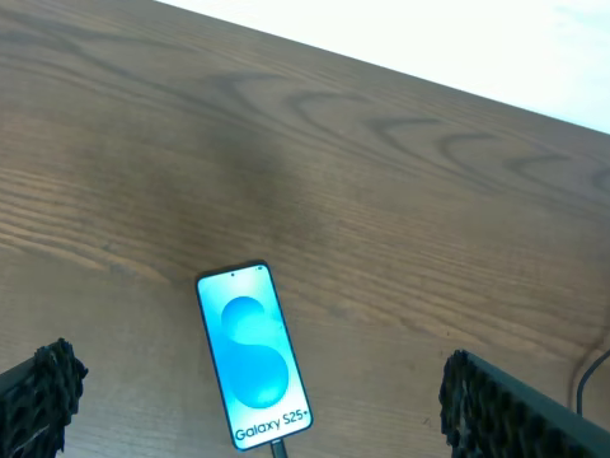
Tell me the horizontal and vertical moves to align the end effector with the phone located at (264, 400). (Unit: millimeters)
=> 4 millimeters to the right, then 228 millimeters down
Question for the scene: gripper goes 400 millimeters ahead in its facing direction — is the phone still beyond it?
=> nope
